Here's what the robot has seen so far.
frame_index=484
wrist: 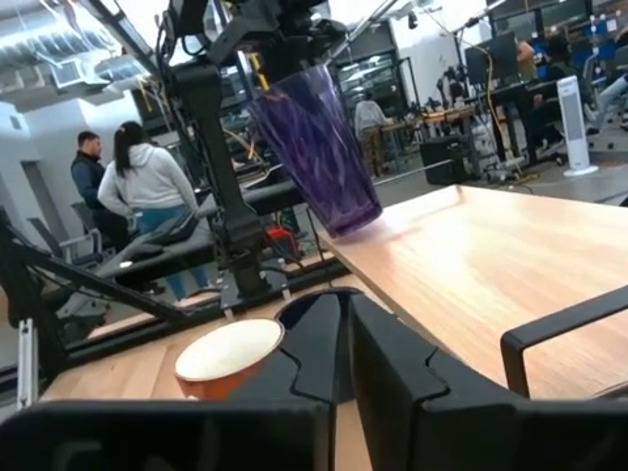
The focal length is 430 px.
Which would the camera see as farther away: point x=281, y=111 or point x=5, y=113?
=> Point x=5, y=113.
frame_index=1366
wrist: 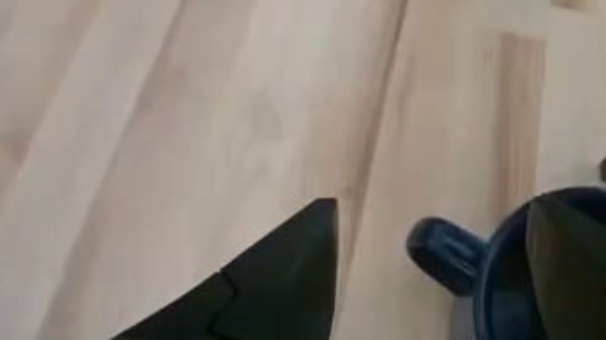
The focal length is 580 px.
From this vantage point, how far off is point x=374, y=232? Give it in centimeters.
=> 31.1 centimetres.
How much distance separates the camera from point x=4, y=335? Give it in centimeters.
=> 30.4 centimetres.
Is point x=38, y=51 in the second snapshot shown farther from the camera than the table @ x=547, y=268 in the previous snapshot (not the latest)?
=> Yes.
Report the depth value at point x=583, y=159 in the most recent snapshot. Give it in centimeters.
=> 31.9 centimetres.
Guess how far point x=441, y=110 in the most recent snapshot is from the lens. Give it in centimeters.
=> 33.4 centimetres.
